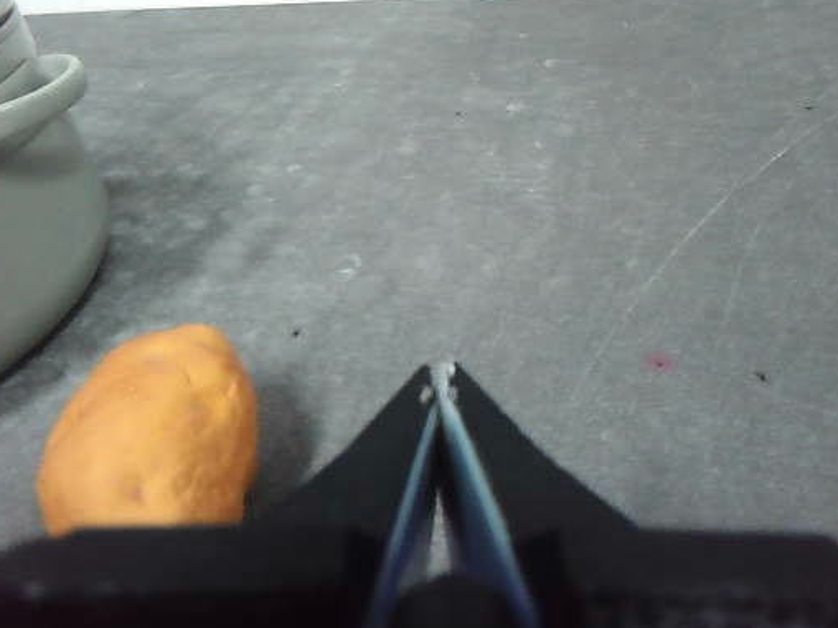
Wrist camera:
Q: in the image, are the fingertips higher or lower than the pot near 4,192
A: Lower.
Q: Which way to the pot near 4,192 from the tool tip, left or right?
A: Left.
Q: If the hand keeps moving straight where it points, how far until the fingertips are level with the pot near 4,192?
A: 17.0 cm.
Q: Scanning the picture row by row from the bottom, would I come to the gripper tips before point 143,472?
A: No.
